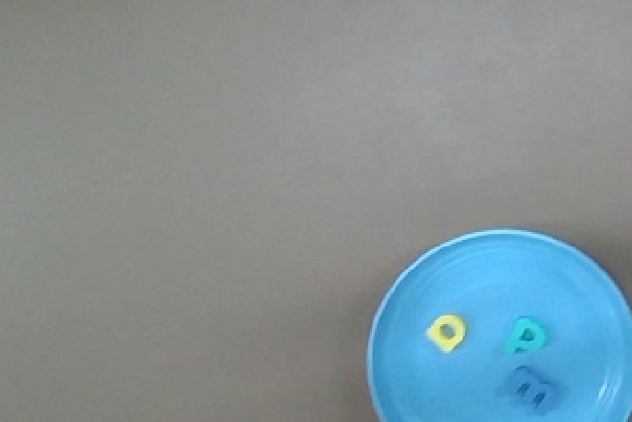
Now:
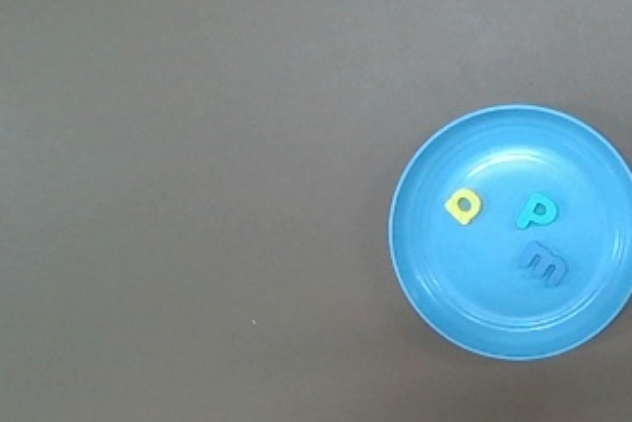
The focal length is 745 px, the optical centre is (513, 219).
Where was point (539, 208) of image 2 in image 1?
[527, 333]
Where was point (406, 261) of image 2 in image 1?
[387, 393]
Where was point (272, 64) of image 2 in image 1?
[241, 184]
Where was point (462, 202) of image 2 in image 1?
[445, 329]
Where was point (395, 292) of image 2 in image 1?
[375, 421]
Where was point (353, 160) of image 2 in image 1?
[328, 284]
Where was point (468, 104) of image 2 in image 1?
[450, 224]
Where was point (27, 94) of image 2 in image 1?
out of view
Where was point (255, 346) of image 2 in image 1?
out of view
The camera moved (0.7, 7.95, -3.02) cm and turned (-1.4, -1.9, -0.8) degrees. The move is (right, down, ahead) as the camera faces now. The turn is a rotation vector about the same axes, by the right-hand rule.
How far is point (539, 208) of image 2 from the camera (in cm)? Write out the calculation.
Same point in image 1: (527, 333)
Lens distortion: small
Without the rotation = (527, 333) rotated by (1.4, 1.9, 0.8) degrees = (550, 315)
Disparity in y = 315 - 208 = 107 px
Pixels from centre = 315 - 219 = 96 px
Depth = (focal length × move down - pixels from centre × move ahead) / disparity = (745 × 7.95 - 96 × (-3.02)) / 107 = (5922.75 - (-289.92)) / 107 = 6212.67 / 107 = 58.1 cm
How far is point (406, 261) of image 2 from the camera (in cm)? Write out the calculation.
Same point in image 1: (387, 393)
Lens distortion: small
Without the rotation = (387, 393) rotated by (1.4, 1.9, 0.8) degrees = (411, 371)
Disparity in y = 371 - 261 = 110 px
Pixels from centre = 371 - 219 = 152 px
Depth = (focal length × move down - pixels from centre × move ahead) / disparity = (745 × 7.95 - 152 × (-3.02)) / 110 = (5922.75 - (-459.04)) / 110 = 6381.79 / 110 = 58.0 cm
